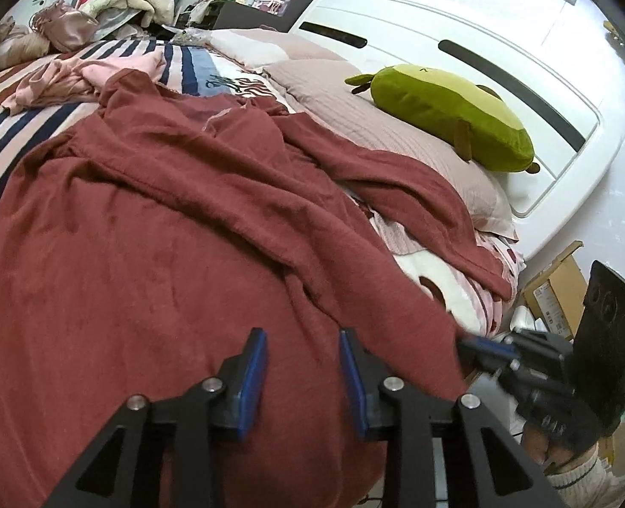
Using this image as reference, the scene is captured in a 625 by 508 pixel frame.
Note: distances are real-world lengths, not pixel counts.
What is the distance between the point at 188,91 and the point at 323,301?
1.411 feet

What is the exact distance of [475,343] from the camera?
14.0 cm

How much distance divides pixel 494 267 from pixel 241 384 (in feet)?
1.364

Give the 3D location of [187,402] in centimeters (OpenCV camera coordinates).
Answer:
(-3.9, 4.6, 6.5)

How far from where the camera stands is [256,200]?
188 mm

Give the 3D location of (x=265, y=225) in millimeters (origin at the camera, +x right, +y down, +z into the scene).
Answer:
(-31, -19, 171)

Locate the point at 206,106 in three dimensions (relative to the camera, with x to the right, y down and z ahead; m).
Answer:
(-0.142, -0.204, 0.295)

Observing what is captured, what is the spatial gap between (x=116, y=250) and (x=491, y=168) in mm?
578

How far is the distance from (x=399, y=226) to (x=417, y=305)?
0.151 metres

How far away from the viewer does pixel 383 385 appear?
76 millimetres

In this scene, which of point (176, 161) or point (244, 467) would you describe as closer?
point (244, 467)

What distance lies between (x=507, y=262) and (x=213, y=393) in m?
0.554

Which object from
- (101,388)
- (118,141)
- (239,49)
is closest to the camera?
(101,388)

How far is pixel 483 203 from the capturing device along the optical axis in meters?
0.370

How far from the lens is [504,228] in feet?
1.541

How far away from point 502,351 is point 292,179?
0.207m

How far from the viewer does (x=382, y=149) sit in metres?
0.330

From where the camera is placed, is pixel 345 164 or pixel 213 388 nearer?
pixel 213 388

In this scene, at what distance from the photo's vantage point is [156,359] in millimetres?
89

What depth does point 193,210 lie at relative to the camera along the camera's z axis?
159 mm

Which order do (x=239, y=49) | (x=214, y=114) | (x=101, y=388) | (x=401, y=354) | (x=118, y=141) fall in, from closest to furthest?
(x=101, y=388) → (x=401, y=354) → (x=118, y=141) → (x=214, y=114) → (x=239, y=49)

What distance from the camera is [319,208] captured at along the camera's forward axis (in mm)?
175

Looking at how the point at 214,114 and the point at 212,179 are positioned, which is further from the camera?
the point at 214,114
